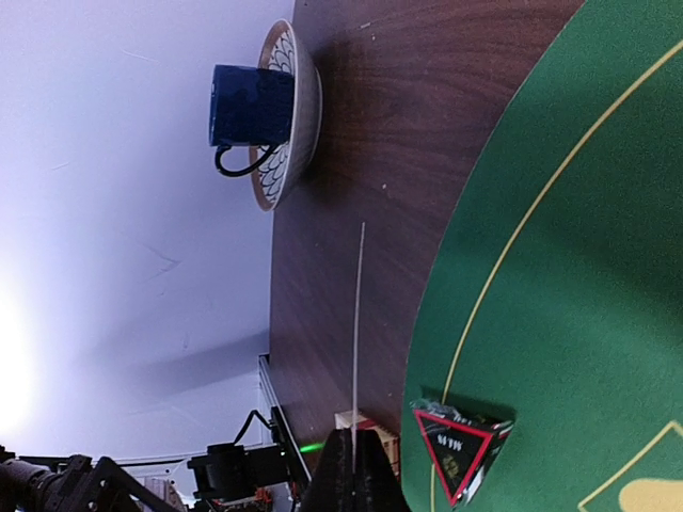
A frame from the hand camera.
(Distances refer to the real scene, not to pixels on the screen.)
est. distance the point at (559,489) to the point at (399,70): 23.5 centimetres
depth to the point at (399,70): 20.2 centimetres
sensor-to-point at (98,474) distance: 18.4 centimetres
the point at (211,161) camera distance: 48.3 centimetres
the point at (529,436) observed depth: 12.6 centimetres
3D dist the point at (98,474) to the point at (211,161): 41.7 centimetres
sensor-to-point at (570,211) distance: 11.0 centimetres
